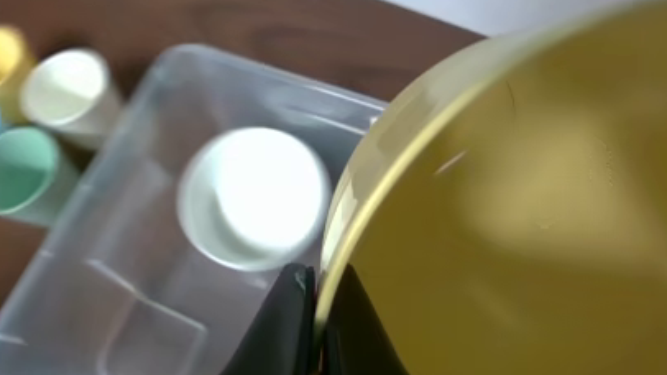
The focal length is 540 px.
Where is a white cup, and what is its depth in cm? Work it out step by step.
Location: (71, 96)
Opposite edges: (54, 131), (97, 53)
Size in the image = √((97 - 54)² + (131 - 53)²) = 89 px
Actual size ≈ 8.4 cm
Depth = focal length · actual size / size in the image = 540 · 8.4 / 89 = 51.0 cm
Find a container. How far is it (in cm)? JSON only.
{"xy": [125, 316], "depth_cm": 46.9}
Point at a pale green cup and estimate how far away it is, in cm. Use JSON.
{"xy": [23, 181], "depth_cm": 49.5}
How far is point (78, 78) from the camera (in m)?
0.518
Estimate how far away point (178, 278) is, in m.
0.484
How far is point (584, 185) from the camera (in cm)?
13.8
